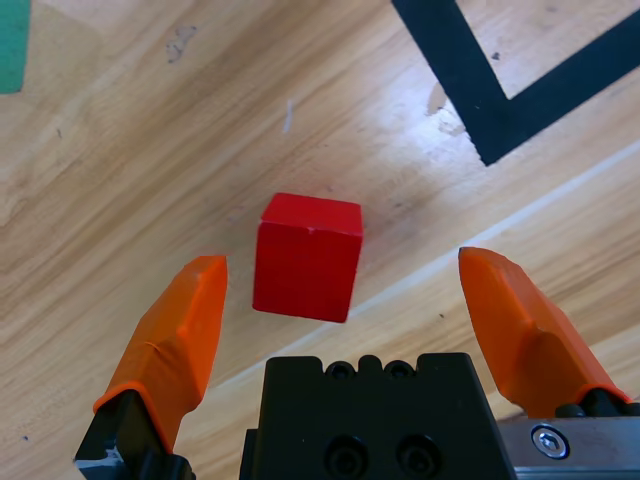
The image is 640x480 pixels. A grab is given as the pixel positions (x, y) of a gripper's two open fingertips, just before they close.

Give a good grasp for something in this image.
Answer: [[242, 235], [377, 253]]

